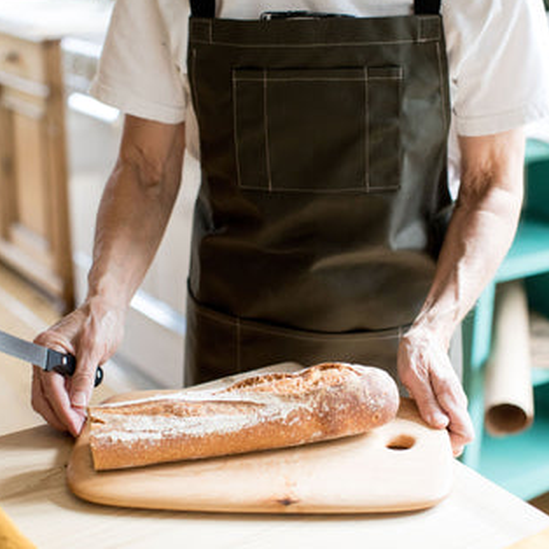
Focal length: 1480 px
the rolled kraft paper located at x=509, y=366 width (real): 0.08m
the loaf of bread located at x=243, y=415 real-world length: 0.35m
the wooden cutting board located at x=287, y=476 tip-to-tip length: 0.42m
